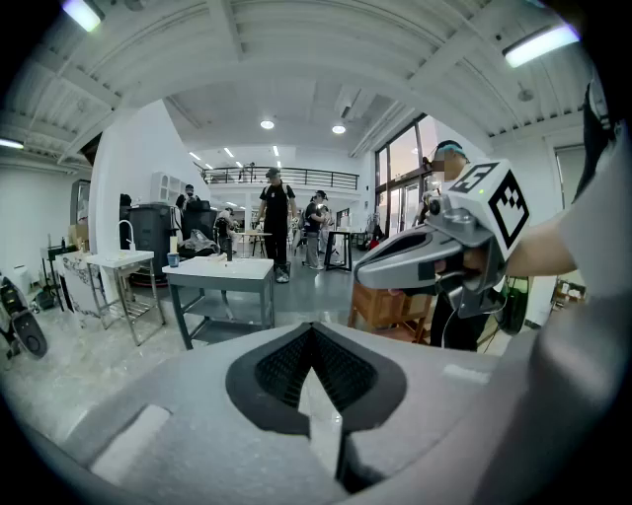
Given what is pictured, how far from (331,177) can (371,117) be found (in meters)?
3.121

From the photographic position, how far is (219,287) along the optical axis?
79.2 cm

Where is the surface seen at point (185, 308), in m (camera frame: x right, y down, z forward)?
(-0.991, 0.439, 0.881)

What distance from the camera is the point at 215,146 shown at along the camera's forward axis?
5172 millimetres

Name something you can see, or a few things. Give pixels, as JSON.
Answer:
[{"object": "cup", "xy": [174, 259]}]

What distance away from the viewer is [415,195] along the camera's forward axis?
3.967m

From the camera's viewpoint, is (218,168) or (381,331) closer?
(381,331)

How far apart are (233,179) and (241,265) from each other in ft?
22.662

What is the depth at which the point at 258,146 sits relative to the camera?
5640 millimetres

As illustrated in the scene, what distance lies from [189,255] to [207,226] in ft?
1.997

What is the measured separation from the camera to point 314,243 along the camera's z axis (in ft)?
11.146

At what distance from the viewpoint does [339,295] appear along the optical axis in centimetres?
194.6

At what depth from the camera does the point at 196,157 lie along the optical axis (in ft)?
17.925

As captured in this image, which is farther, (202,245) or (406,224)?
(406,224)

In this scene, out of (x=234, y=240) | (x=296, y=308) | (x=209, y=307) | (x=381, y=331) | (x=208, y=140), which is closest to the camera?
(x=209, y=307)

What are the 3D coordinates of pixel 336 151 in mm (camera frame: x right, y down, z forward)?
(1010, -4844, 6428)

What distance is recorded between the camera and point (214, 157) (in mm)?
5656

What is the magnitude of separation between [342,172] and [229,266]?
7204 millimetres
